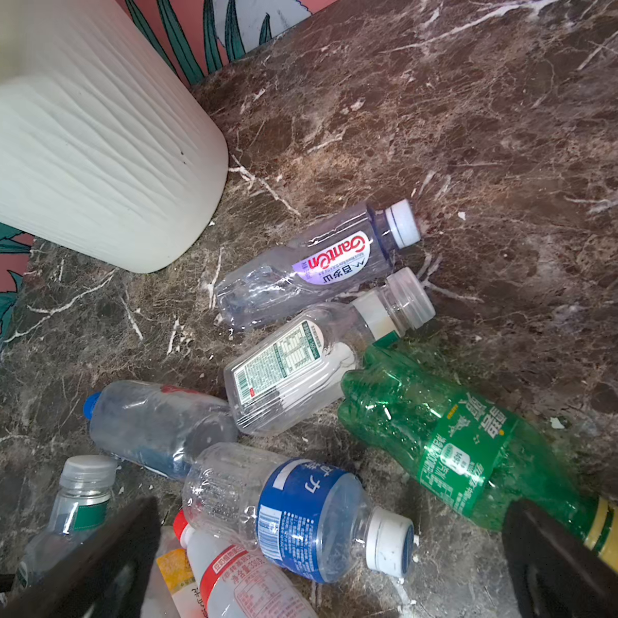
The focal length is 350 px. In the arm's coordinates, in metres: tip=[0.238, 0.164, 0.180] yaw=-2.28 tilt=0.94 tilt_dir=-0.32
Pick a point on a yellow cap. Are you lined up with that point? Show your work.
Yellow cap: at (616, 537)
Where the gripper would land if lowered vertically: (426, 491)
Error right in the image ≈ 0.083 m
Error up in the image ≈ -0.017 m
Image right, in the arm's axes = (cos(yaw), sin(yaw)) = (cos(-2.28), sin(-2.28)) = (-0.651, -0.759)
Image up, in the arm's axes = (-sin(yaw), cos(yaw)) = (0.759, -0.651)
Move = error right · image right + error up · image up = 0.083 · (-0.651, -0.759) + (-0.017) · (0.759, -0.651) = (-0.067, -0.052) m
Goal = tip + move = (0.238, 0.164) + (-0.067, -0.052) = (0.171, 0.112) m
Length of the move = √((-0.067)² + (-0.052)²) = 0.085 m
Lined up (within 0.02 m)? 0.085 ≥ 0.02, so no
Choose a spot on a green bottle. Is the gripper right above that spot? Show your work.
Green bottle: at (471, 451)
Where the gripper would land if lowered vertically: (426, 491)
Error right in the image ≈ 0.029 m
Error up in the image ≈ 0.018 m
Image right, in the arm's axes = (cos(yaw), sin(yaw)) = (cos(-2.28), sin(-2.28)) = (-0.651, -0.759)
Image up, in the arm's axes = (-sin(yaw), cos(yaw)) = (0.759, -0.651)
Move = error right · image right + error up · image up = 0.029 · (-0.651, -0.759) + 0.018 · (0.759, -0.651) = (-0.005, -0.034) m
Goal = tip + move = (0.238, 0.164) + (-0.005, -0.034) = (0.233, 0.130) m
Length of the move = √((-0.005)² + (-0.034)²) = 0.034 m
Lined up (within 0.02 m)? 0.034 ≥ 0.02, so no
